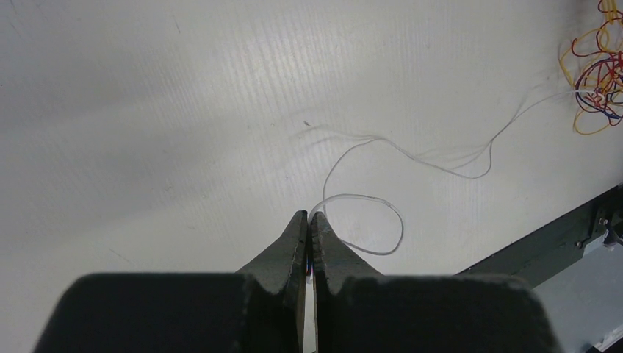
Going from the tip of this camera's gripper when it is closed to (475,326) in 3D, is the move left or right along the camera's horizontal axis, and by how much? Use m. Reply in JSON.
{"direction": "right", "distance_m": 0.016}

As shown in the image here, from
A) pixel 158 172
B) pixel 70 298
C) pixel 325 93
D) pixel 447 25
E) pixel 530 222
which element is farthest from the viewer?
pixel 530 222

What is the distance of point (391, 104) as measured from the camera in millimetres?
302

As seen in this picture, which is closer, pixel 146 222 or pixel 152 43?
pixel 152 43

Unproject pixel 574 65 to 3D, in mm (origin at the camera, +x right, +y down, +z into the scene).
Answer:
(316, -136, 381)

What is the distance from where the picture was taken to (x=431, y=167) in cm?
35.1

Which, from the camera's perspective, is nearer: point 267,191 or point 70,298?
point 70,298

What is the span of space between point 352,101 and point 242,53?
104 mm

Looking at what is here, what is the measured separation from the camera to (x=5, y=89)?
19.1 centimetres

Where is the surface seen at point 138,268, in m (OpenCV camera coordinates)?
(-0.150, 0.078, 0.265)

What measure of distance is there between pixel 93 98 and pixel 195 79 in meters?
0.067

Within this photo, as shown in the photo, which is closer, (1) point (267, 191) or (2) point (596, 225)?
(1) point (267, 191)

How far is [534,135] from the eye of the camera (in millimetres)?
398

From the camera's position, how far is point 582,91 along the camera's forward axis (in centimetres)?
40.3

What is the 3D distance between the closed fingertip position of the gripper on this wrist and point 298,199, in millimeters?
151

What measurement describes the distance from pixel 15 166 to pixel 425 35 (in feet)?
1.100

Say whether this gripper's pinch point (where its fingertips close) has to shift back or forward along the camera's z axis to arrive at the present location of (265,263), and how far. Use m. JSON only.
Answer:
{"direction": "back", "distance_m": 0.066}

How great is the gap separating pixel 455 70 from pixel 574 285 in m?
0.579

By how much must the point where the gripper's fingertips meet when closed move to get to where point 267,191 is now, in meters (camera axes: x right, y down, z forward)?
(-0.042, -0.006, 0.134)

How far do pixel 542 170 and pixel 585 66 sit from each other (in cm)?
13.8

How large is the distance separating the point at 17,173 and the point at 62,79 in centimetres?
7.2

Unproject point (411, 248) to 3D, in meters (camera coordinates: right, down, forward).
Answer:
(0.118, 0.087, 0.388)

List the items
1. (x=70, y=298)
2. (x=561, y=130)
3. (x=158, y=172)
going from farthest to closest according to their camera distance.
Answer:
(x=561, y=130), (x=158, y=172), (x=70, y=298)

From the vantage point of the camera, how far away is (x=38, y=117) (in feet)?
0.663

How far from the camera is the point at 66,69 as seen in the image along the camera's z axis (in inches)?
7.81

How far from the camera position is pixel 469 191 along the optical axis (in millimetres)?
389

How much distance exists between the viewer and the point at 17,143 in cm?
20.3
